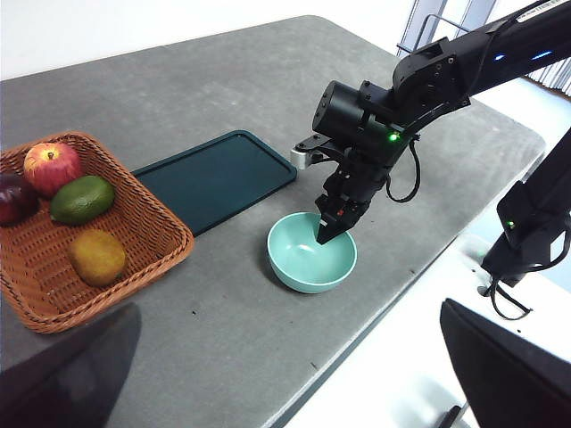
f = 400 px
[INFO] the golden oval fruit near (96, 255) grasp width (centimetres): 7
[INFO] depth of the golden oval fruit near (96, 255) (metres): 0.47
